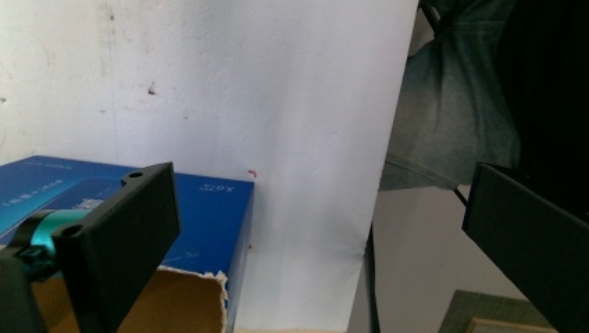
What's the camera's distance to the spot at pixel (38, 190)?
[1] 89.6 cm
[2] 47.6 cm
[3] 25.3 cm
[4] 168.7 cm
[3]
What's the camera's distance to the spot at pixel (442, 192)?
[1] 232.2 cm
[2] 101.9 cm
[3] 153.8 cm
[2]
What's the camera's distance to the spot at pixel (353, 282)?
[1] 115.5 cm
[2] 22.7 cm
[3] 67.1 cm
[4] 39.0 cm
[4]
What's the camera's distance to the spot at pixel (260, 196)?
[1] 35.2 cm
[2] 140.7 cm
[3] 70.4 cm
[1]
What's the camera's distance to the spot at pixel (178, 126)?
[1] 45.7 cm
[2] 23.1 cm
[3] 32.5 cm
[3]
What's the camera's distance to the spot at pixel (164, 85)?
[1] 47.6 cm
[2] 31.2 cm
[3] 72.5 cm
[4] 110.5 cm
[2]
